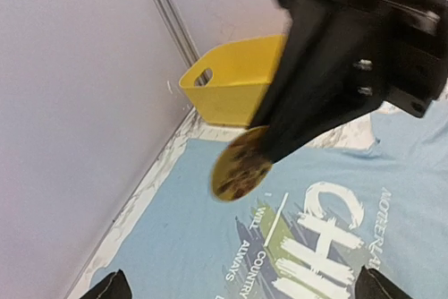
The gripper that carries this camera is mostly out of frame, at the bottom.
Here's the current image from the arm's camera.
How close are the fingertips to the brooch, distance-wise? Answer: I'd put it at 2.4 in.
